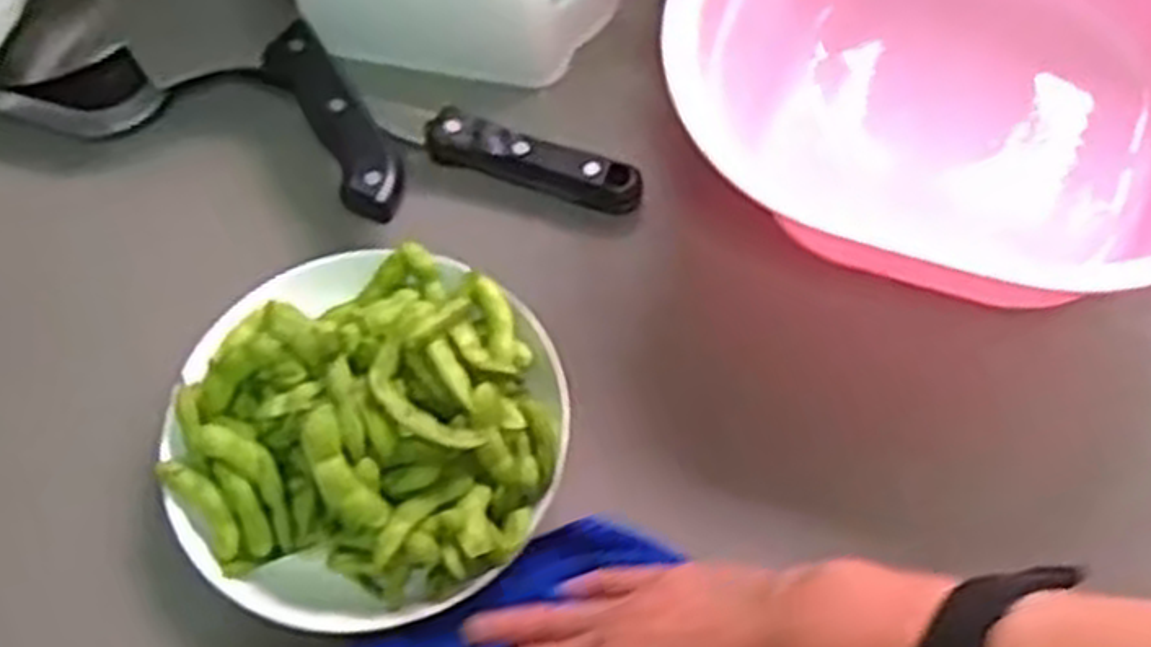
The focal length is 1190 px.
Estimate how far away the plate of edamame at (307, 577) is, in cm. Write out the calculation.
Endpoints: (158, 443), (570, 443)
Physical size ~ 17.5 cm
Size in pixels = 570 - 158 = 412 px
Depth = focal length * physical size / size in pixels = 1190 * 17.5 / 412 = 50.5 cm
